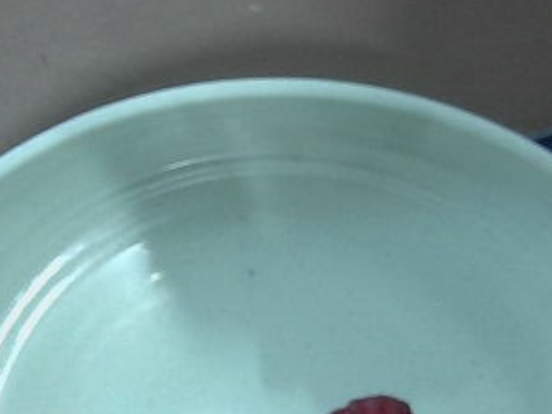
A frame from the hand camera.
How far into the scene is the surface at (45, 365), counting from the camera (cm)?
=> 19.2 cm
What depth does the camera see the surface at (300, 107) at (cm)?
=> 16.0 cm
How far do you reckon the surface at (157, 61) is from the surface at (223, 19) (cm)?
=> 1.6 cm
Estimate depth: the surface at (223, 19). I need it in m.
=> 0.179 m
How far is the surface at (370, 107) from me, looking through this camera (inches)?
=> 6.2 in
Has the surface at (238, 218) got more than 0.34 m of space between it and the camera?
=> no
